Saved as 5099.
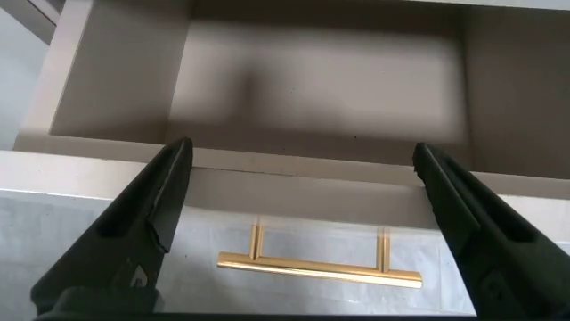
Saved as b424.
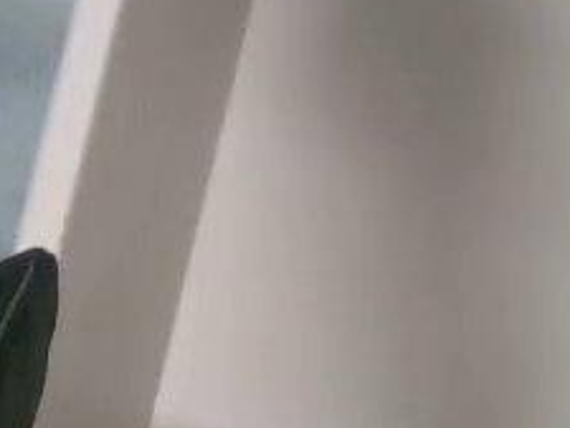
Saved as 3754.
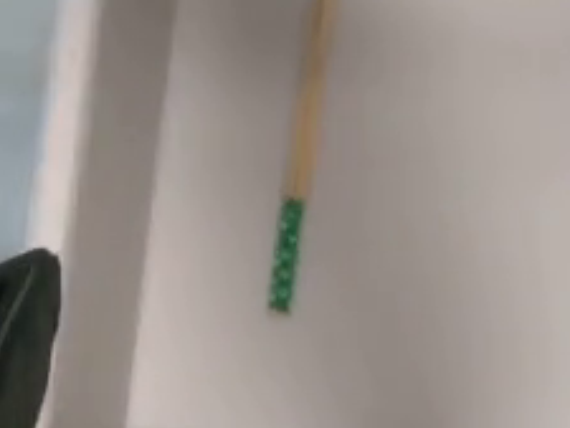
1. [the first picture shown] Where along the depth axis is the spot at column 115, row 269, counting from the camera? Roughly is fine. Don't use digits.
seven centimetres
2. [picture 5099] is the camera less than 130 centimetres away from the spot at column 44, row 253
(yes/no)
yes
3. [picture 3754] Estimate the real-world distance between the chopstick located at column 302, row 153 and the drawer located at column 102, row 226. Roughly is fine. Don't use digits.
fourteen centimetres
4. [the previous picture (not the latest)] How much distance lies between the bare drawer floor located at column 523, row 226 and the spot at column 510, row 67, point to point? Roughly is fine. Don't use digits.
eight centimetres
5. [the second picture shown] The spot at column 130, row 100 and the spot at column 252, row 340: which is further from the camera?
the spot at column 252, row 340
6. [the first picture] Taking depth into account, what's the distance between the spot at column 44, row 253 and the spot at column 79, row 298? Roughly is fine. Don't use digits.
seventy-four centimetres
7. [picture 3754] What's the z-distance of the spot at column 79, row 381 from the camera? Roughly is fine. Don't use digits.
forty-four centimetres
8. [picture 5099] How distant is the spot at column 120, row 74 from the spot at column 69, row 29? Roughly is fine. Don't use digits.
five centimetres
